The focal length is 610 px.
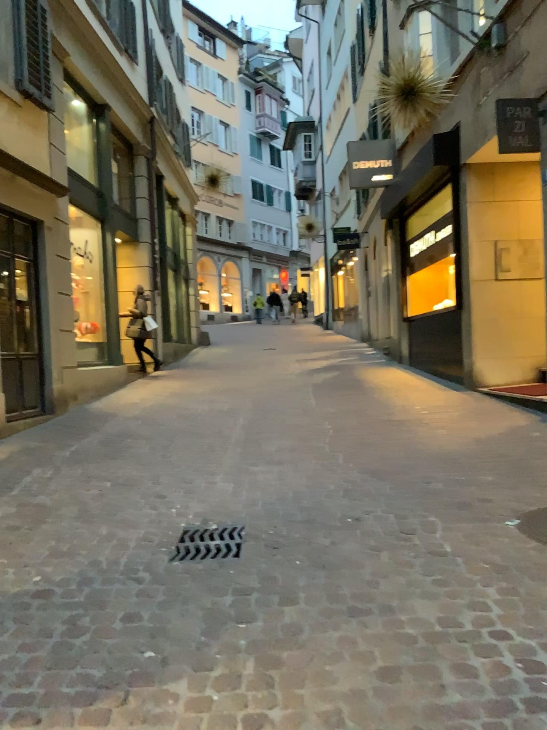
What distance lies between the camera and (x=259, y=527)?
3.45 meters

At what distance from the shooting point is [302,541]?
3.22 metres

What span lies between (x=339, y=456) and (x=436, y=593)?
2293 millimetres

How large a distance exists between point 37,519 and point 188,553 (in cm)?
117

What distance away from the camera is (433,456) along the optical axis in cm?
469

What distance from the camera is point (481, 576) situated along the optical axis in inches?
108

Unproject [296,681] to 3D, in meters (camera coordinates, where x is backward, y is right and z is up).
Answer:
(-2.06, 0.08, -1.10)

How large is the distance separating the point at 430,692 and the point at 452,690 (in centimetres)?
8

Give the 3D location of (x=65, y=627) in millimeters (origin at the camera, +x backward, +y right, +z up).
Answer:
(-2445, -833, -1088)

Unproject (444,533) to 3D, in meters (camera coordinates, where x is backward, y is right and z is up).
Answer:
(-3.23, 0.92, -0.94)

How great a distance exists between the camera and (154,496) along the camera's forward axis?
407cm

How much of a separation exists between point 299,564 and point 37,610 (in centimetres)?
119

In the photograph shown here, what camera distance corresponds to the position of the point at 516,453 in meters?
4.57

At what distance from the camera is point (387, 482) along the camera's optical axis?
4160 millimetres

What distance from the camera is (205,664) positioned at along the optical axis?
85.6 inches

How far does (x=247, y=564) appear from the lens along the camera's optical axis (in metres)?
2.97
